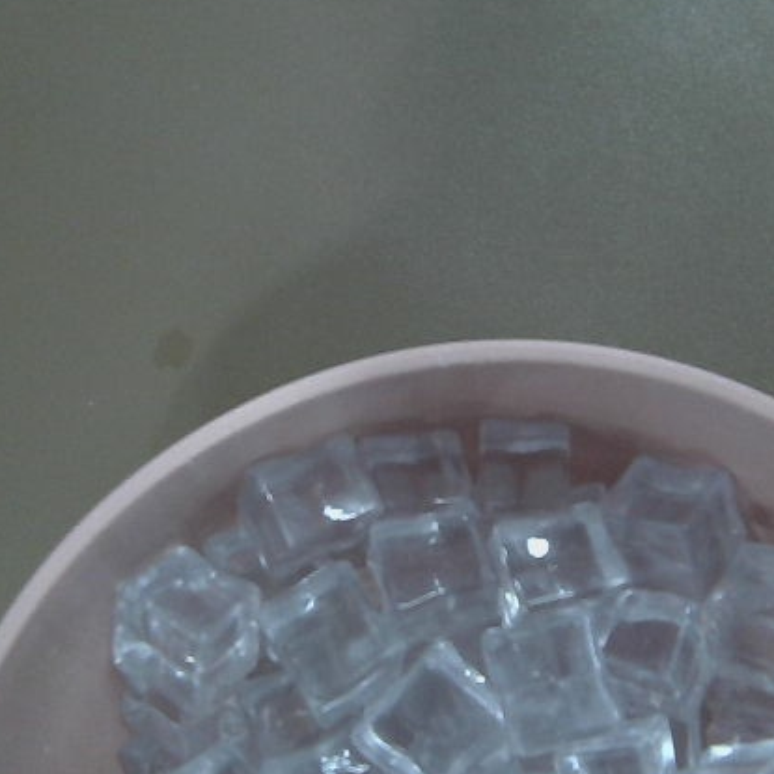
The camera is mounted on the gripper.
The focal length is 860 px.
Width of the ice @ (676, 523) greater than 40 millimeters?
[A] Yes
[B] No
B

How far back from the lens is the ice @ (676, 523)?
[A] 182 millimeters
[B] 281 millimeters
A

